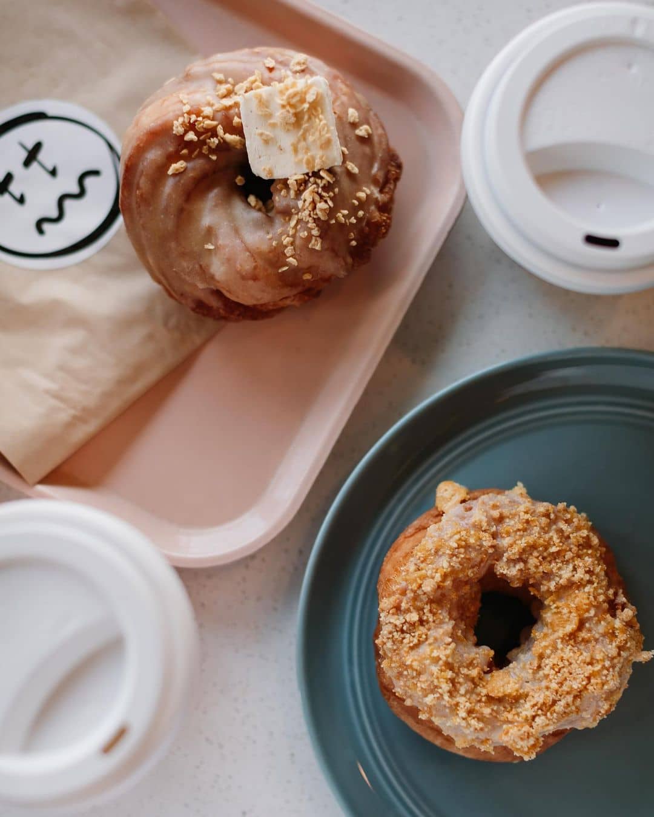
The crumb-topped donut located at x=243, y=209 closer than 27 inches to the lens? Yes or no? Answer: Yes.
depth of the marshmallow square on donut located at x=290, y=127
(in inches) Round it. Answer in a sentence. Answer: The marshmallow square on donut located at x=290, y=127 has a depth from the camera of 15 inches.
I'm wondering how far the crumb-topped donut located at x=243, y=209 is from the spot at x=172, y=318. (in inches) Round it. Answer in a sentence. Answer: The 3D distance between the spot at x=172, y=318 and the crumb-topped donut located at x=243, y=209 comes to 2 inches.
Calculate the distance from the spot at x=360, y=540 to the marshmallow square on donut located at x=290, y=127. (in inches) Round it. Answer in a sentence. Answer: The actual distance between the spot at x=360, y=540 and the marshmallow square on donut located at x=290, y=127 is close to 6 inches.
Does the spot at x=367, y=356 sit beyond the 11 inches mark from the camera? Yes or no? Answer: Yes.
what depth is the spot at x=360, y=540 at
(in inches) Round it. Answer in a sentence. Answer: The spot at x=360, y=540 lies at roughly 17 inches from the camera.
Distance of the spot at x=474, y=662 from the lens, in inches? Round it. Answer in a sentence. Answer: From where the picture was taken, the spot at x=474, y=662 is about 16 inches away.
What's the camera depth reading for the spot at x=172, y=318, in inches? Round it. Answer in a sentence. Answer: The z-distance from the camera to the spot at x=172, y=318 is 17 inches.
